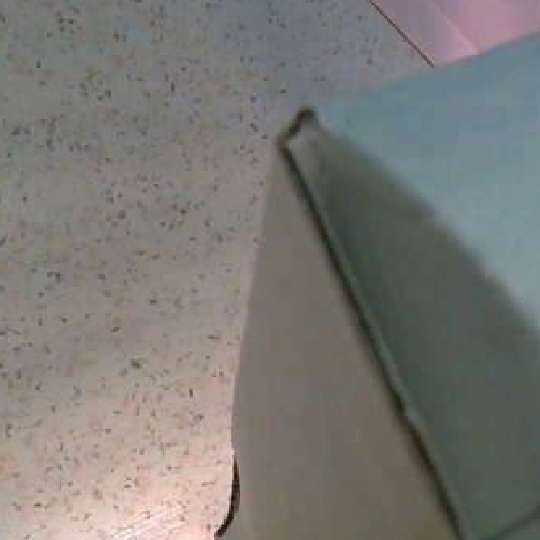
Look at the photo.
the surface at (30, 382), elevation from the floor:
0.0 cm
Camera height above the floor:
21.7 cm
